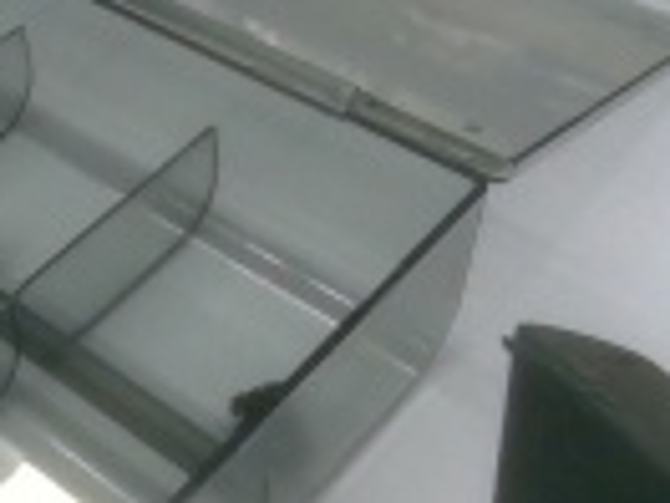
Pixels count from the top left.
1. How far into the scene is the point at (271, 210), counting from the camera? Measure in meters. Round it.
0.24
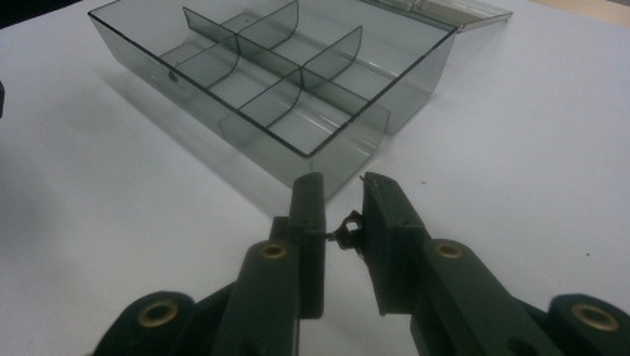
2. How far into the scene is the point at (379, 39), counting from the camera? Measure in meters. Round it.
0.22
